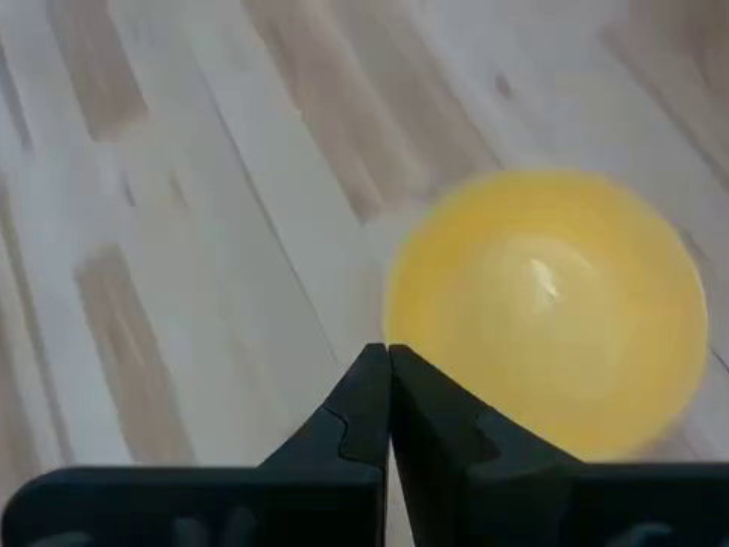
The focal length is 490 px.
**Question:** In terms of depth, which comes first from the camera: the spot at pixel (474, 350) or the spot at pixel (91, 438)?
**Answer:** The spot at pixel (474, 350)

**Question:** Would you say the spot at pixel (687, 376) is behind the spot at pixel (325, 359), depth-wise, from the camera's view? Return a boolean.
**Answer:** False

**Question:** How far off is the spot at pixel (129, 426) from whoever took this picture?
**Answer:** 27.7 cm

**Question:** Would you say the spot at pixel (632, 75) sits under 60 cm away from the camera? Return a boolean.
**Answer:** True

